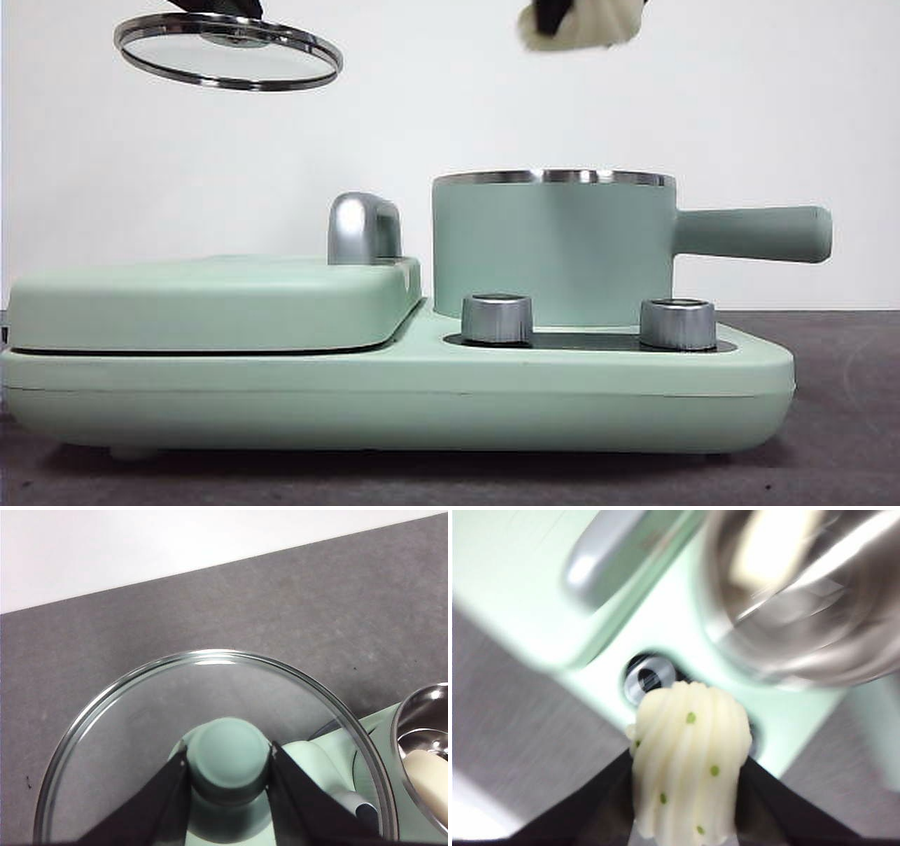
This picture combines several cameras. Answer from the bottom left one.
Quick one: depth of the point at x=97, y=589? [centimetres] Around 52.3 centimetres.
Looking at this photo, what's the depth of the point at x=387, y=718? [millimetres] Estimated at 302 millimetres.
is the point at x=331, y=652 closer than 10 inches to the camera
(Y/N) N
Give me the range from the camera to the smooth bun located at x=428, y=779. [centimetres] The camera is 27.3 centimetres from the smooth bun located at x=428, y=779.
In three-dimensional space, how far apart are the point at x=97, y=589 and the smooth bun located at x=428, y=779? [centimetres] It's about 51.6 centimetres.
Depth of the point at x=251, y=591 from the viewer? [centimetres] Maybe 55.6 centimetres.
